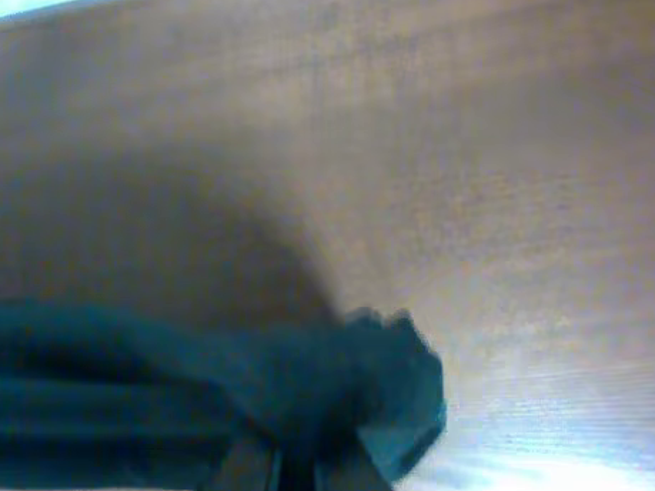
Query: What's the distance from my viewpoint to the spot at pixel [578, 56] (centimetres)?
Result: 35.0 centimetres
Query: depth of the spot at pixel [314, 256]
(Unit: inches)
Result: 13.3 inches
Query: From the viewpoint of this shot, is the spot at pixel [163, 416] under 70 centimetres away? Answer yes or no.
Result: Yes
